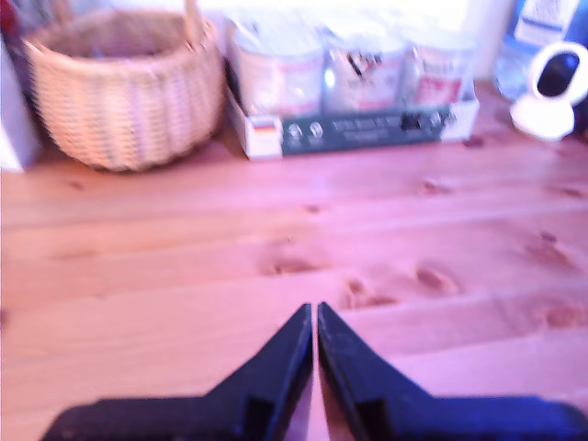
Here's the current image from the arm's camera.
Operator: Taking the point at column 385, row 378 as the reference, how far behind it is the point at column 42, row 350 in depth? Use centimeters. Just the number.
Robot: 21.1
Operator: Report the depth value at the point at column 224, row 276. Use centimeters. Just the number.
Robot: 35.8
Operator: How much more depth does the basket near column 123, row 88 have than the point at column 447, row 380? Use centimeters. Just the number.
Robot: 9.5
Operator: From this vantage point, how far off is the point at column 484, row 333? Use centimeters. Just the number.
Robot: 32.8
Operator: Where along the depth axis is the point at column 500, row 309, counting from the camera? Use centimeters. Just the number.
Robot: 34.8
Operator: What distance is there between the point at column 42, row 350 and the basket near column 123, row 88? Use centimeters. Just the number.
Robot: 23.6
